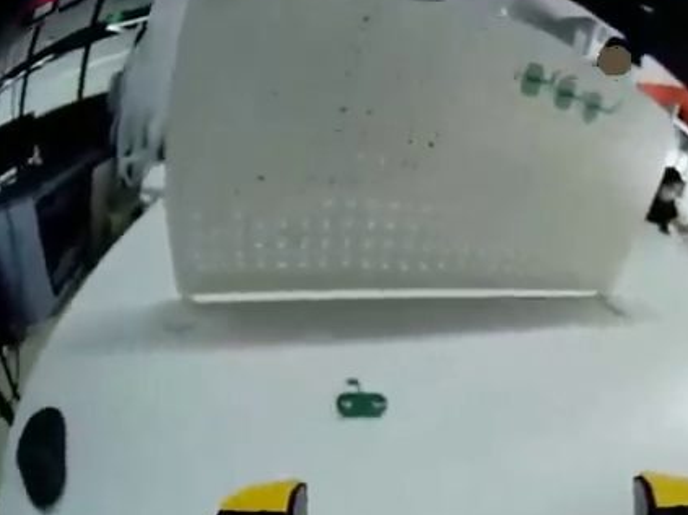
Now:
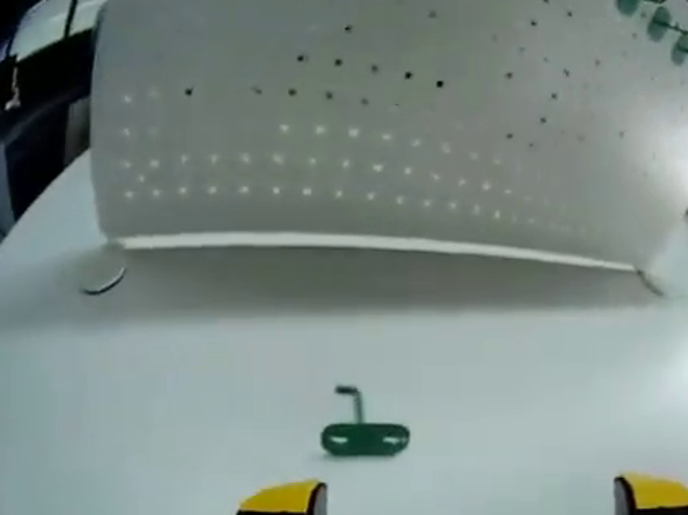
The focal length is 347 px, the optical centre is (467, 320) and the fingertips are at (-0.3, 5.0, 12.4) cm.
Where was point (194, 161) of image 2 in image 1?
[245, 245]
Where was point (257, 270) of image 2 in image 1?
[295, 316]
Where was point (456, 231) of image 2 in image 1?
[442, 281]
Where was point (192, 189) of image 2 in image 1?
[245, 263]
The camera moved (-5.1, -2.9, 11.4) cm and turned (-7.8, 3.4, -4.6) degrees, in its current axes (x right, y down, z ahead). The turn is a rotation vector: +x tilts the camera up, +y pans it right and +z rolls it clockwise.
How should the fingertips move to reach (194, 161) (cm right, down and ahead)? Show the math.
Same point in image 1: (245, 245)
Lens distortion: too large to triangulate
Estimated depth ≈ 16.9 cm
Right of the camera ≈ -19.5 cm
Down from the camera ≈ -11.4 cm
Offset = (right, down, depth) − fingertips = (-19.5, -11.4, 16.9) − (-0.3, 5.0, 12.4) = (-19.2, -16.4, 4.5) cm
Would the fingertips close on that exact spot? no
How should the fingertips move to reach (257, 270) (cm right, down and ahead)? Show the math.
Same point in image 1: (295, 316)
Lens distortion: too large to triangulate
Estimated depth ≈ 22.3 cm
Right of the camera ≈ -15.7 cm
Down from the camera ≈ -3.8 cm
Offset = (right, down, depth) − fingertips = (-15.7, -3.8, 22.3) − (-0.3, 5.0, 12.4) = (-15.4, -8.8, 9.9) cm
Would the fingertips close on that exact spot? no
